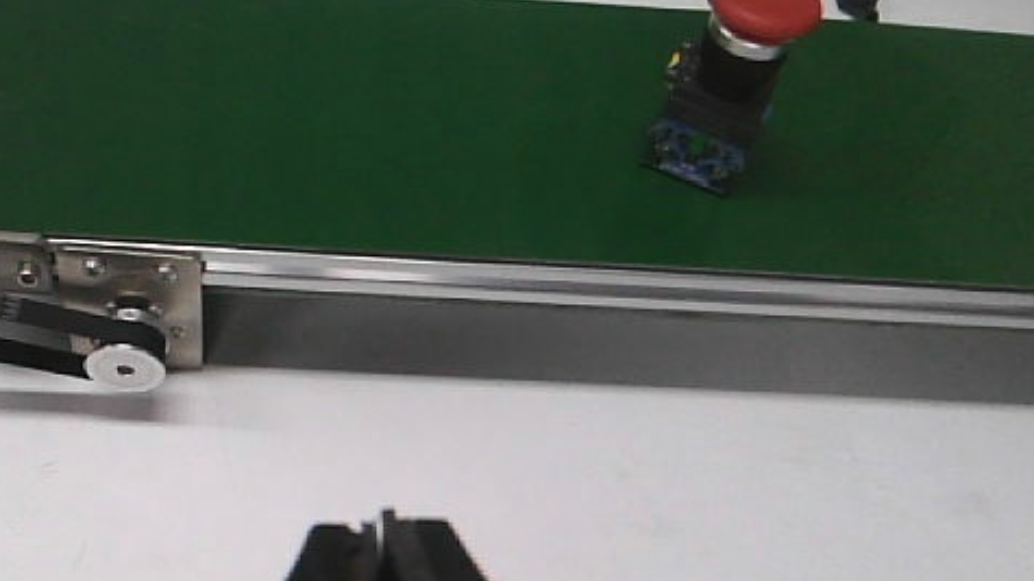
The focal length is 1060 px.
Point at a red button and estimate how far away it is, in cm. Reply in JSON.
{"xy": [760, 3], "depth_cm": 36.1}
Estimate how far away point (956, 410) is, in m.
0.44
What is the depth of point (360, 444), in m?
0.41
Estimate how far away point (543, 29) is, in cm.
44.9
